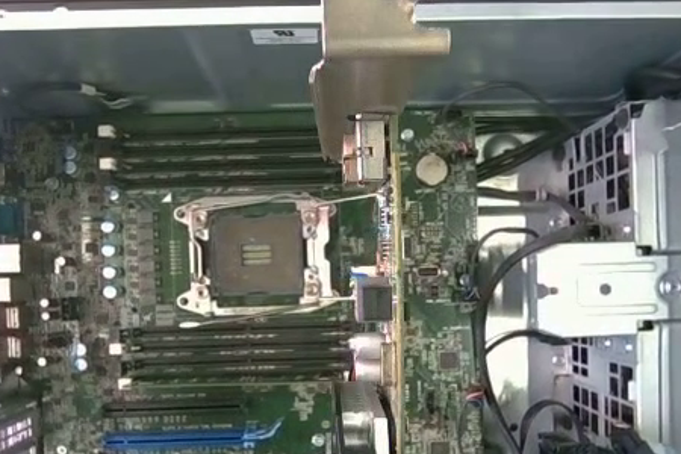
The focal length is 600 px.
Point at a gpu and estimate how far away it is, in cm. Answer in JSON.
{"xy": [374, 447], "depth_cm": 13.1}
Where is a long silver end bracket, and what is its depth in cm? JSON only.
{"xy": [368, 41], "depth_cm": 12.4}
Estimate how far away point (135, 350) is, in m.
0.38
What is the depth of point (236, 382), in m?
0.38
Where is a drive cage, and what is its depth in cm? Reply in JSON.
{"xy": [677, 297], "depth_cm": 30.9}
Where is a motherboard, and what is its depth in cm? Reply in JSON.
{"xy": [238, 373], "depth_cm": 38.2}
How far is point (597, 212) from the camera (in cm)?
35.5
